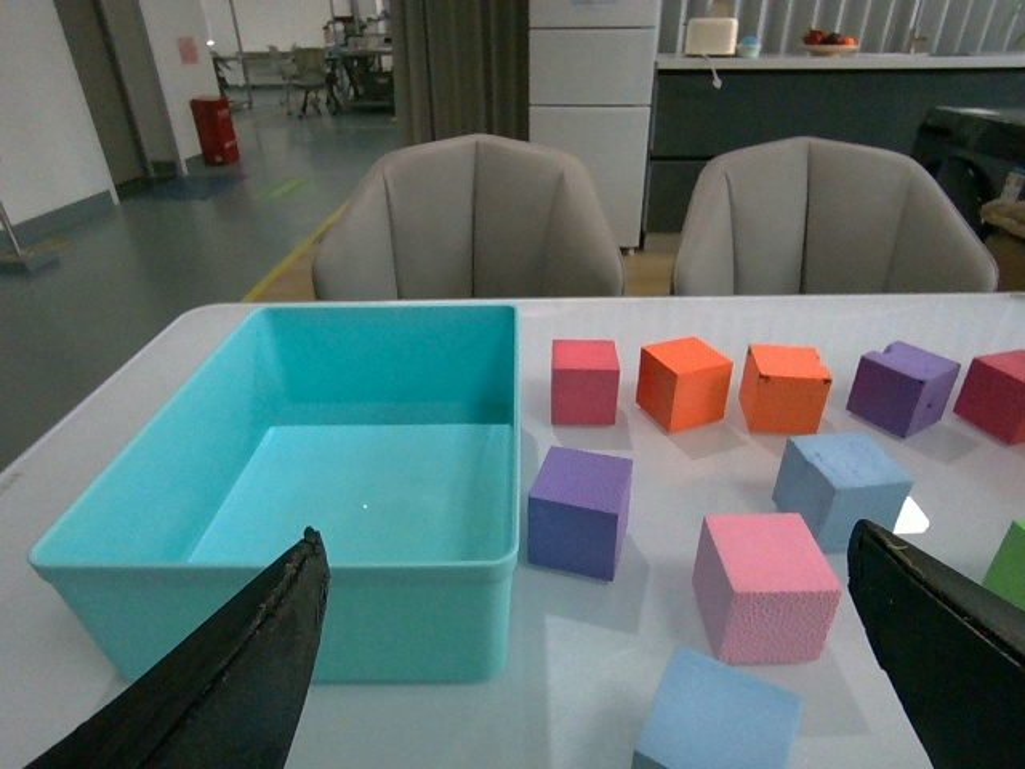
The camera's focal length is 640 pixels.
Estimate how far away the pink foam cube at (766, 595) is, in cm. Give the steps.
Real span ≈ 8.4 cm
Endpoints: (763, 513), (769, 662)
Apparent span = √((769 − 763)² + (662 − 513)²) = 149 px
Depth = focal length × real span ÷ apparent span = 640 × 8.4 ÷ 149 = 36.1 cm
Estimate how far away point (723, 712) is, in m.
0.279
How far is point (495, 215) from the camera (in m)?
0.997
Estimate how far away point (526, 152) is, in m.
0.990
